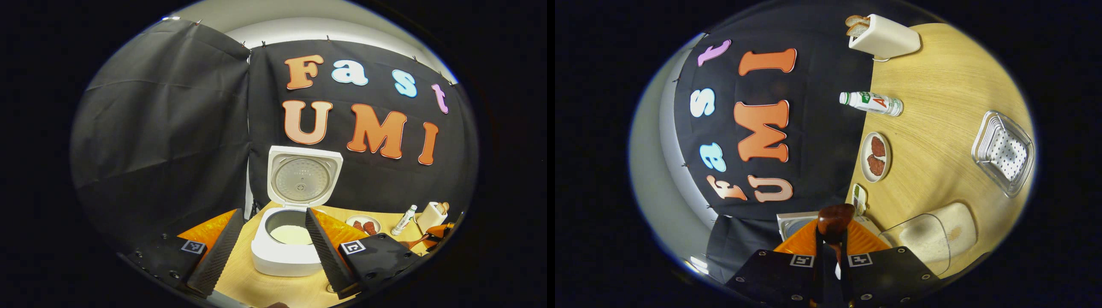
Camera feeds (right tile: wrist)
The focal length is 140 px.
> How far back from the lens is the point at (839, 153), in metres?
0.784 metres.
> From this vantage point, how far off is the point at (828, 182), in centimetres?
It's 91.8 centimetres away.
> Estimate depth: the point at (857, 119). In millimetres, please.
Around 667 millimetres.
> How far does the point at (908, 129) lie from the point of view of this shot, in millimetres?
337 millimetres.
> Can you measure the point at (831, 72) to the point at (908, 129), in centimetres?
It's about 44.2 centimetres.
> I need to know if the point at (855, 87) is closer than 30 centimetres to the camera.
No
